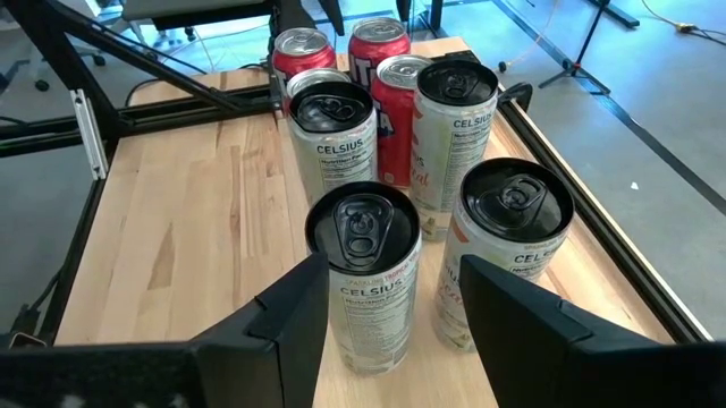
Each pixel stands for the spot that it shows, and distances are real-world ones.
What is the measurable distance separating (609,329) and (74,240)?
687mm

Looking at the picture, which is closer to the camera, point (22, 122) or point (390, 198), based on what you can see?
point (390, 198)

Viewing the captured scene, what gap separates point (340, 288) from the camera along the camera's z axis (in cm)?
16.9

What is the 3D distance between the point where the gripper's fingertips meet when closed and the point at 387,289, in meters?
0.064

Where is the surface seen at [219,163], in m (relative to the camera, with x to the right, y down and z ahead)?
(-0.265, -0.070, 0.643)

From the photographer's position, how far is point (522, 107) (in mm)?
719

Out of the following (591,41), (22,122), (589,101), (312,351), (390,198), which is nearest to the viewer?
(312,351)

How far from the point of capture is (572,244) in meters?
0.513

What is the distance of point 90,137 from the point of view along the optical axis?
62.6cm

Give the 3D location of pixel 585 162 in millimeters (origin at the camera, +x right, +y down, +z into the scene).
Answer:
(1059, -202, 1792)

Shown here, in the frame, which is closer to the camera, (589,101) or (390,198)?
(390,198)

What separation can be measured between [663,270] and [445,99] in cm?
162.9

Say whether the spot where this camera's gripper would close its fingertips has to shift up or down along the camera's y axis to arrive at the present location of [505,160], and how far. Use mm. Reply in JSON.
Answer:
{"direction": "up", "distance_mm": 42}

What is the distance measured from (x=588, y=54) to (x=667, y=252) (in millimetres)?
1570

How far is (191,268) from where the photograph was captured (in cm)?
50.9

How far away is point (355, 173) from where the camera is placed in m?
0.247

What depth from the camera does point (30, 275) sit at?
149.4 cm

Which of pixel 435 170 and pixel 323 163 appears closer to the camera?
pixel 323 163

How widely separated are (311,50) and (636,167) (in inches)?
76.81

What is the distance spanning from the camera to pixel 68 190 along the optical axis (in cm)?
179.1

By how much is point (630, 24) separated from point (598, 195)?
1835mm

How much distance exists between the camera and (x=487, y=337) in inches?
3.46

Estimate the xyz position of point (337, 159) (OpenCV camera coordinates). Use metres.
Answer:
(-0.021, -0.028, 0.232)

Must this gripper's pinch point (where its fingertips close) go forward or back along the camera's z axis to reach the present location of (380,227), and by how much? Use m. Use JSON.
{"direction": "forward", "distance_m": 0.065}

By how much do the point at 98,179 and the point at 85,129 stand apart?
0.088 meters

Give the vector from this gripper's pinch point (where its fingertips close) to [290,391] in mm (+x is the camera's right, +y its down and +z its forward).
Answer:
(-25, 15, -44)

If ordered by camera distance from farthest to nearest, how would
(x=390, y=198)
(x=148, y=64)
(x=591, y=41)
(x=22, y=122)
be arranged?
1. (x=591, y=41)
2. (x=22, y=122)
3. (x=148, y=64)
4. (x=390, y=198)
